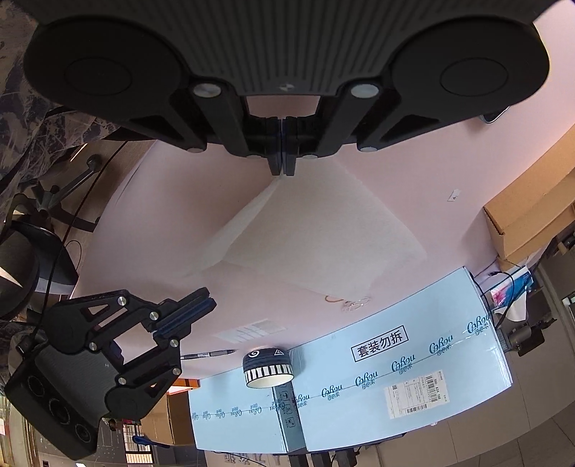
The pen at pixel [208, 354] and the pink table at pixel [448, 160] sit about 0.580 meters from each other.
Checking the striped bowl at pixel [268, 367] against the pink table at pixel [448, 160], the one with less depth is the pink table.
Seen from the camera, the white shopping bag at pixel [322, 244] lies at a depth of 0.291 meters.
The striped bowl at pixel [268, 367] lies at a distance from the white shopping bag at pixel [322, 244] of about 0.376 meters.
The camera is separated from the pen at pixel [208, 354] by 0.547 meters.
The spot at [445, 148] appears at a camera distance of 0.209 meters.
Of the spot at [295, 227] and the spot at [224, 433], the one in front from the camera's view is the spot at [295, 227].
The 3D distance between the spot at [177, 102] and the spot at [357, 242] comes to 0.269 meters.
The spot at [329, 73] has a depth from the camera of 0.052 meters.
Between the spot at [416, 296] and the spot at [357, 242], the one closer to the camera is the spot at [357, 242].
